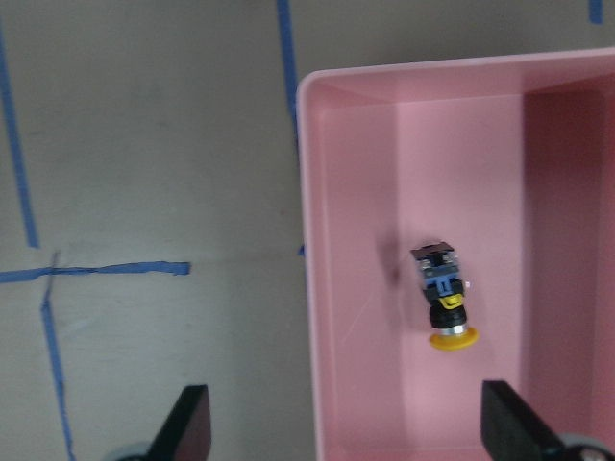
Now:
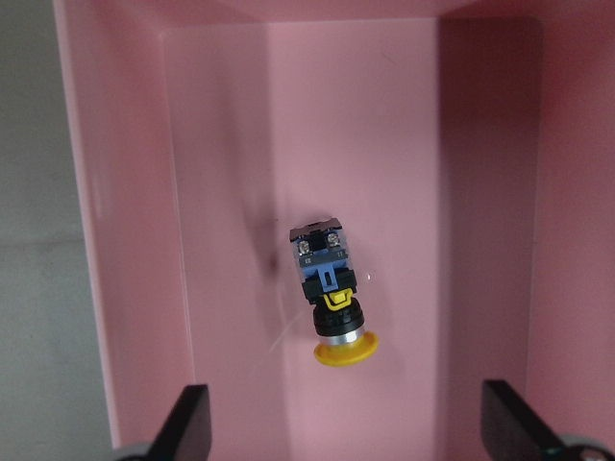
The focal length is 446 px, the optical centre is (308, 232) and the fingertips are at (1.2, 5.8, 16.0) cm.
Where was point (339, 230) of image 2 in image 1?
[452, 252]
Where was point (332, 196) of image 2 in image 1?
[442, 226]
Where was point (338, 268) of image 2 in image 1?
[451, 279]
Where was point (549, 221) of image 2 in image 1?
[610, 246]
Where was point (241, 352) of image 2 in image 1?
[370, 341]
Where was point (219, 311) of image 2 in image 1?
[354, 311]
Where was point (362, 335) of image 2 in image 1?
[467, 329]
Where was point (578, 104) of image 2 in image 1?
out of view
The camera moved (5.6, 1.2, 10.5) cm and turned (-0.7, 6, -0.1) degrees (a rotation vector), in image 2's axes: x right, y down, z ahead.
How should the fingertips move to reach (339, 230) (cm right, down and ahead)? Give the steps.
Match in image 1: (452, 252)
Lens distortion: small
With the camera's turn undone = (452, 252) rotated by (0.7, -6, 0.1) degrees = (402, 246)
Disparity in x = 402 − 339 = 63 px
Pixels from centre = 402 − 308 = 94 px
Depth = (focal length × move right − pixels from centre × move ahead) / disparity = (446 × 5.6 − 94 × 10.5) / 63 = (2497.6 − 987) / 63 = 1510.6 / 63 = 24.0 cm
Right of the camera = (x − centre x) × depth / focal length = (339 − 308) × 24.0 / 446 = 1.7 cm
Down from the camera = (y − centre y) × depth / focal length = (230 − 232) × 24.0 / 446 = -0.1 cm
Offset = (right, down, depth) − fingertips = (1.7, -0.1, 24.0) − (1.2, 5.8, 16.0) = (0.5, -5.9, 8.0) cm
Is that point where the fingertips would close? no
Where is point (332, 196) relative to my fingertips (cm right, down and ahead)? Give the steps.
Match in image 1: (442, 226)
Lens distortion: small
With the camera's turn undone = (442, 226) rotated by (0.7, -6, 0.1) degrees = (392, 221)
Disparity in x = 392 − 332 = 60 px
Pixels from centre = 392 − 308 = 84 px
Depth = (focal length × move right − pixels from centre × move ahead) / disparity = (446 × 5.6 − 84 × 10.5) / 60 = (2497.6 − 882) / 60 = 1615.6 / 60 = 26.9 cm
Right of the camera = (x − centre x) × depth / focal length = (332 − 308) × 26.9 / 446 = 1.4 cm
Down from the camera = (y − centre y) × depth / focal length = (196 − 232) × 26.9 / 446 = -2.2 cm
Offset = (right, down, depth) − fingertips = (1.4, -2.2, 26.9) − (1.2, 5.8, 16.0) = (0.2, -8.0, 10.9) cm
Is that point where the fingertips would close? no
